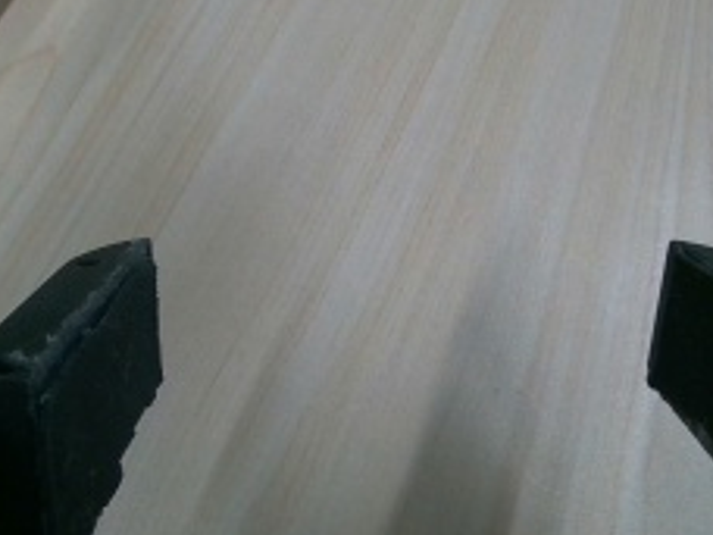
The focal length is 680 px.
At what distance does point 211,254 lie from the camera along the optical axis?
5.75 inches

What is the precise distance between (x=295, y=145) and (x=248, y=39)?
34 millimetres

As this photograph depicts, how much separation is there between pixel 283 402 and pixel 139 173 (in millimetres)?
62

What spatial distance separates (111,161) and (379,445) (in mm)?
87

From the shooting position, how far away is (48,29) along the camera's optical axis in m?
0.167

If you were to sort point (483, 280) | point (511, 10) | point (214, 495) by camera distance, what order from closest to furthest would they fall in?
point (214, 495), point (483, 280), point (511, 10)

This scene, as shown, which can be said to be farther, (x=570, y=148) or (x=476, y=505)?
(x=570, y=148)

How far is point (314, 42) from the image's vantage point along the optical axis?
6.75 inches

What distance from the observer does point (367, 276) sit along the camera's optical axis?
14.7cm

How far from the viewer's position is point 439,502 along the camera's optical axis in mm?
130

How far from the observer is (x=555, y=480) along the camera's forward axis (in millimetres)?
133

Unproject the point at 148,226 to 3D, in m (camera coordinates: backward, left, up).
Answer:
(-0.147, 0.045, 0.009)

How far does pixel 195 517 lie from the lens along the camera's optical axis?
0.125 m

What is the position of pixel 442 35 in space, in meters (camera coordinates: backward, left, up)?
(-0.175, -0.022, 0.061)

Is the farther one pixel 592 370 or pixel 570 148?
pixel 570 148

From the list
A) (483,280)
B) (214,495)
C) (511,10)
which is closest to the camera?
(214,495)

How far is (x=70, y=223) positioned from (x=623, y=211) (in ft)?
0.410

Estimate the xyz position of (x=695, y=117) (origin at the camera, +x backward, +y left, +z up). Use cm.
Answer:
(-17.1, -8.6, 3.8)

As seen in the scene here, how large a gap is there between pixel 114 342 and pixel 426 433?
0.243ft

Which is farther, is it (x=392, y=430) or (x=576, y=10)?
(x=576, y=10)

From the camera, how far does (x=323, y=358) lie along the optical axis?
0.139 metres

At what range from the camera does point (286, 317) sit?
14.2 centimetres

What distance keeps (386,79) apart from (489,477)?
3.78 inches
